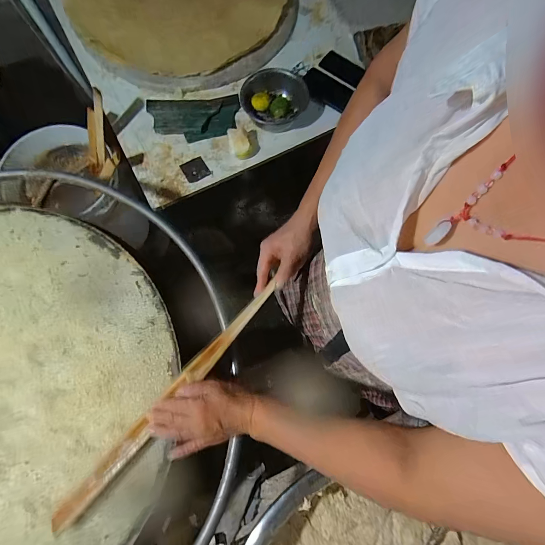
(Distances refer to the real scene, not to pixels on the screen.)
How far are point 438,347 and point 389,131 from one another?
0.555 feet

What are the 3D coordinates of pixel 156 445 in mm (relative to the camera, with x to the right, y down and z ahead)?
(-172, 256, 440)

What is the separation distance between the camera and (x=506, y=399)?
0.610 ft

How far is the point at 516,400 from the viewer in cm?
18.2

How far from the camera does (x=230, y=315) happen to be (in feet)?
4.21

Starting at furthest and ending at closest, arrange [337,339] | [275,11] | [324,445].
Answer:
[275,11]
[337,339]
[324,445]

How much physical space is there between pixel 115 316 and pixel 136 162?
18.60 inches

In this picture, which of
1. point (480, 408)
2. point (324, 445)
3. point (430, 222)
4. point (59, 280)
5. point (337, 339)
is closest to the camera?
point (480, 408)

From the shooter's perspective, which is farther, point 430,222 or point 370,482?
point 370,482

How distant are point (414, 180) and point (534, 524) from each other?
23.8cm

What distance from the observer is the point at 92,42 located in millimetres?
844

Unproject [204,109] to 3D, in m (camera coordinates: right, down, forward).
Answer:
(-0.182, -0.430, 0.819)

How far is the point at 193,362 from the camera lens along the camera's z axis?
47.4 cm

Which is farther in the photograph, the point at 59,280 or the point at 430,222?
the point at 59,280

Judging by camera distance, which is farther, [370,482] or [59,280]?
[59,280]

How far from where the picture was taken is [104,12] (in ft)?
2.85

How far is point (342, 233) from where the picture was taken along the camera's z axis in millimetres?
284

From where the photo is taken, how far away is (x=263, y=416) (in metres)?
0.39

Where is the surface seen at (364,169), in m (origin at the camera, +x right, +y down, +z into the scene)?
(0.078, -0.087, 0.268)

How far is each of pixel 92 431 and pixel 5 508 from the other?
15.0cm

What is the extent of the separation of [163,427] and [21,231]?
41.3cm

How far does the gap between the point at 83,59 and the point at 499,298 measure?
1115 mm

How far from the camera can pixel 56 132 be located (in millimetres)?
789
